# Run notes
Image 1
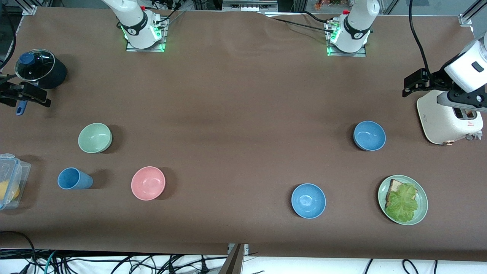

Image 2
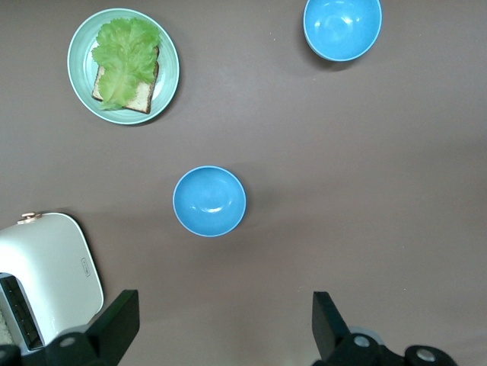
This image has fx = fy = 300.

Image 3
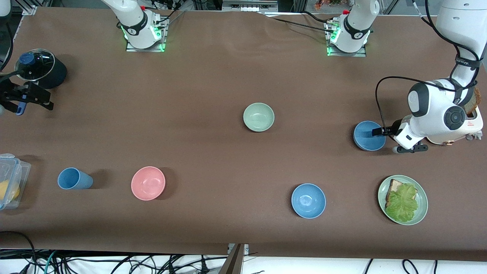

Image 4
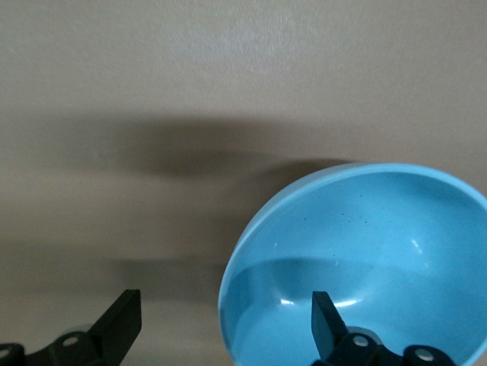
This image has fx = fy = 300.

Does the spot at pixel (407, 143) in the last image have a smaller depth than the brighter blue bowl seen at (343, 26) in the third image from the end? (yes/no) Yes
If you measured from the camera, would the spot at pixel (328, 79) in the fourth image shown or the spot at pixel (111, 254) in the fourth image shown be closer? The spot at pixel (328, 79) in the fourth image shown
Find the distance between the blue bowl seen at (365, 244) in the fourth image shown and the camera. 17.4 centimetres
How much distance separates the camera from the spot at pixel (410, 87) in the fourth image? 15.8 centimetres
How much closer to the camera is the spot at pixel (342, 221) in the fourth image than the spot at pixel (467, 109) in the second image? 41.5 centimetres
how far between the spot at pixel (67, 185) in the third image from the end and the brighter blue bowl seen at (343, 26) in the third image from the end 61.7 centimetres
